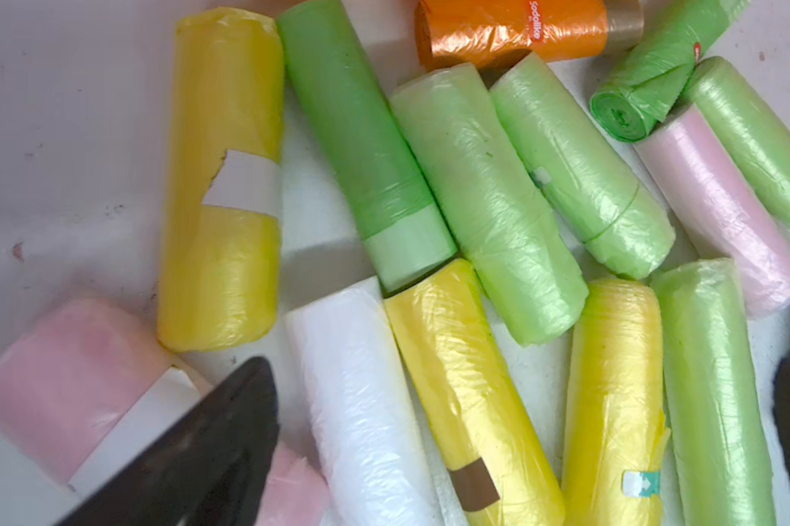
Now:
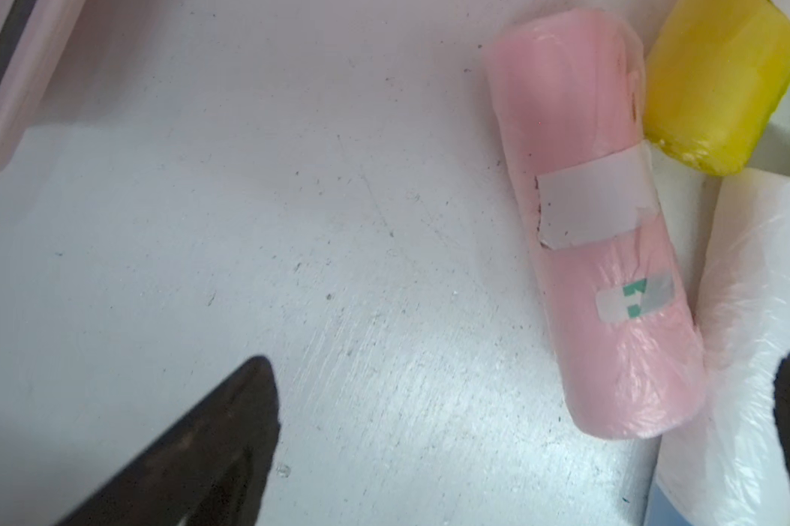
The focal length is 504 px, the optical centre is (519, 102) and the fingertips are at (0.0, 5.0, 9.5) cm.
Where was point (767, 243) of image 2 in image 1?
[313, 365]
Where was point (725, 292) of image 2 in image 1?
[312, 415]
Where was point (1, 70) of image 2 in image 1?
out of view
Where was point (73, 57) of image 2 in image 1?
out of view
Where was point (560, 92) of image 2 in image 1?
[55, 397]
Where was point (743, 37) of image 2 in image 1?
[205, 240]
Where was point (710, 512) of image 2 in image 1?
out of view
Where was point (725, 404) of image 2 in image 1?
[340, 500]
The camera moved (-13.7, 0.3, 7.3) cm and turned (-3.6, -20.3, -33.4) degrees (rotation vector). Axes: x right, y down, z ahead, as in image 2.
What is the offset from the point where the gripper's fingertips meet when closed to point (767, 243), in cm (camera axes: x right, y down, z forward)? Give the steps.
Match in image 1: (313, 365)
Lens distortion: small
Corrected for the turn = (313, 365) rotated by (3.6, 20.3, 33.4) degrees = (410, 213)
Shift in x = 410 − 767 = -357 px
Pixels from centre = 410 − 519 = -109 px
Depth = (focal length × move right − pixels from centre × move ahead) / shift = (504 × (-13.7) − (-109) × 7.3) / (-357) = (-6904.8 − (-795.7)) / (-357) = -6109.1 / (-357) = 17.1 cm
Right of the camera ≈ 8.4 cm
Down from the camera ≈ 4.5 cm
Offset = (right, down, depth) − fingertips = (8.4, 4.5, 17.1) − (0.0, 5.0, 9.5) = (8.4, -0.5, 7.6) cm
Would the fingertips close on that exact spot? no
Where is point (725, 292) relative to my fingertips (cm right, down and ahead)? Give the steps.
Match in image 1: (312, 415)
Lens distortion: small
Corrected for the turn = (312, 415) rotated by (3.6, 20.3, 33.4) degrees = (388, 247)
Shift in x = 388 − 725 = -337 px
Pixels from centre = 388 − 519 = -131 px
Depth = (focal length × move right − pixels from centre × move ahead) / shift = (504 × (-13.7) − (-131) × 7.3) / (-337) = (-6904.8 − (-956.3)) / (-337) = -5948.5 / (-337) = 17.7 cm
Right of the camera ≈ 7.2 cm
Down from the camera ≈ 6.2 cm
Offset = (right, down, depth) − fingertips = (7.2, 6.2, 17.7) − (0.0, 5.0, 9.5) = (7.2, 1.2, 8.2) cm
Would the fingertips close on that exact spot? no
